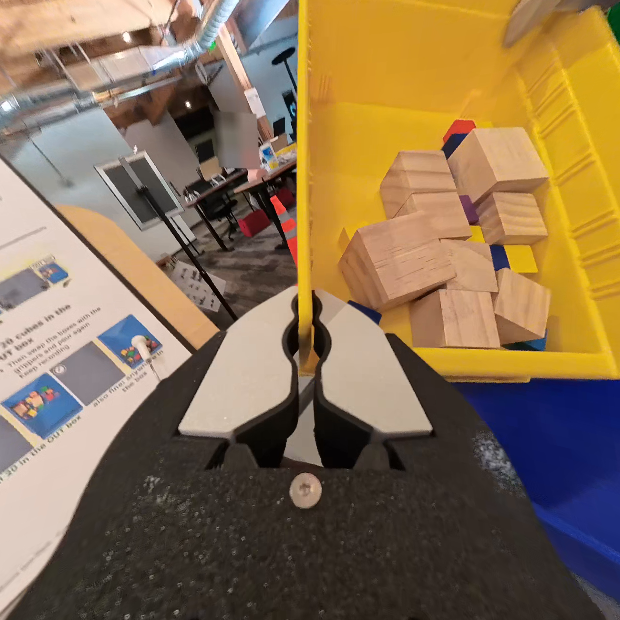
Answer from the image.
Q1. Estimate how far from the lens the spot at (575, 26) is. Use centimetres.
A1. 19.4 cm

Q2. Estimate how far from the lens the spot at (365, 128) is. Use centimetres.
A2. 25.0 cm

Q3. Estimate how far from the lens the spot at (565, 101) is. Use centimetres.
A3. 19.9 cm

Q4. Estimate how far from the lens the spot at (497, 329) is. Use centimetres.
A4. 18.6 cm

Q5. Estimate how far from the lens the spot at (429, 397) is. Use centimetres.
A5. 7.1 cm

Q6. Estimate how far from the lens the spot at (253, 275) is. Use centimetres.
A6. 282.6 cm

